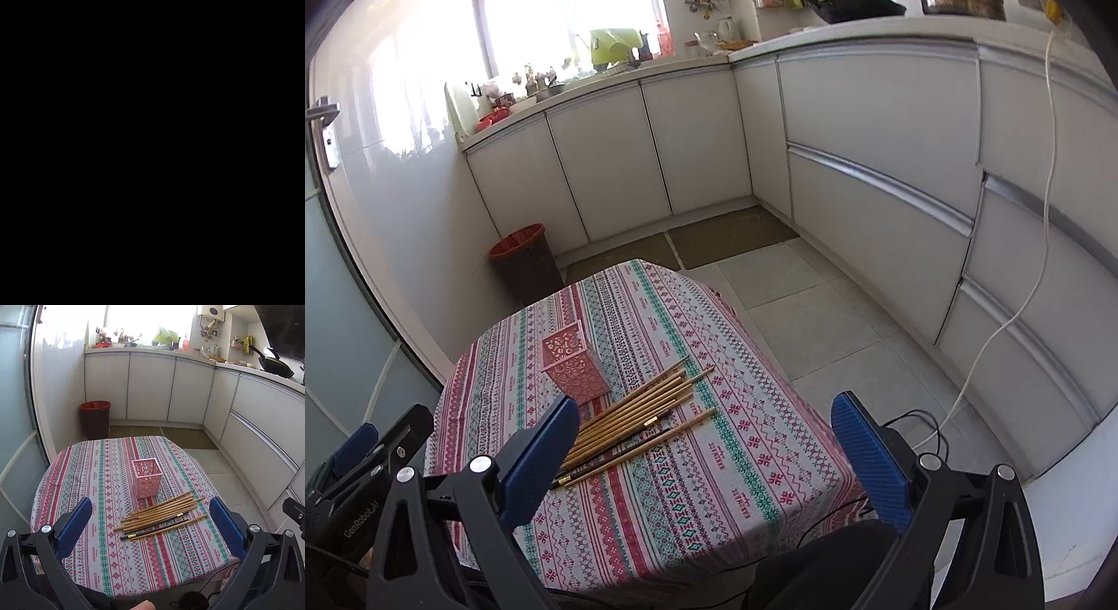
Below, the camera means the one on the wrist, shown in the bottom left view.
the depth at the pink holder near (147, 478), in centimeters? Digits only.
39.4
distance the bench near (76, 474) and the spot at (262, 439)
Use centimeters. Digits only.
98.2
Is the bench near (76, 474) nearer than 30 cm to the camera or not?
nope
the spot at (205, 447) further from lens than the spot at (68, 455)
yep
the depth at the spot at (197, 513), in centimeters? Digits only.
41.0
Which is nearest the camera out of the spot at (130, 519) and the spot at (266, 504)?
spot at (130, 519)
